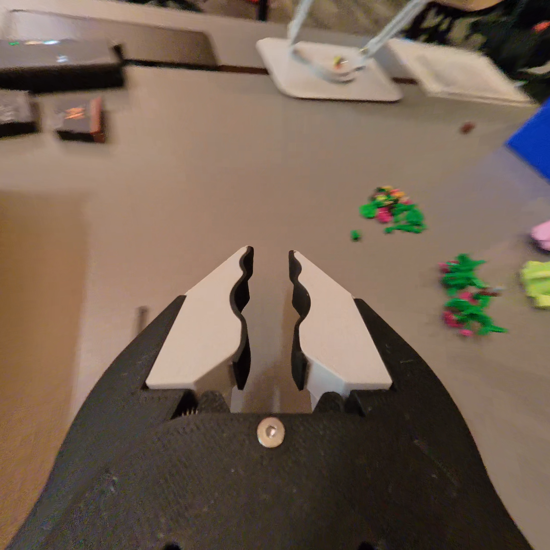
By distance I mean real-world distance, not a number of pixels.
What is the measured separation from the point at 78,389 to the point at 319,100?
44.6 centimetres

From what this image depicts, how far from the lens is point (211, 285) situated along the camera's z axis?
0.331 ft

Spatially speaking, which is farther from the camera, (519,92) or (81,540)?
(519,92)

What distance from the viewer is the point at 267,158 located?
0.906 feet

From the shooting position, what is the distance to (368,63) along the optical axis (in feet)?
1.425

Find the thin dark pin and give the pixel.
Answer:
[141,321]

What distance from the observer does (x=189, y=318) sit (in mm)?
84

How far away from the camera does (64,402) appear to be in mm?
143

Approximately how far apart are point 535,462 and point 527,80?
2567 mm

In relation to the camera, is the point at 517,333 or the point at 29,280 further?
the point at 517,333

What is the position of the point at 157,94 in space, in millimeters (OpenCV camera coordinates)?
(-146, -226, 288)

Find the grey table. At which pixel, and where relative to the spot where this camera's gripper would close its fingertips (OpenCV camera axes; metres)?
(238, 178), offset (-0.040, -0.091, 0.100)

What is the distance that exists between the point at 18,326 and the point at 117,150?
0.183 m

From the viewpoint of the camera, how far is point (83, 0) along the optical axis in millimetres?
345

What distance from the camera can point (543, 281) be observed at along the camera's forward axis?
24.7 cm

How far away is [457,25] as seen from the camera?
108.67 inches

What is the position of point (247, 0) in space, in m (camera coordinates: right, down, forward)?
(-0.253, -2.490, 2.093)

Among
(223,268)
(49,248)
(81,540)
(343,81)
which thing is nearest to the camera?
(81,540)

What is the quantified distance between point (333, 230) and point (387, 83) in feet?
1.204
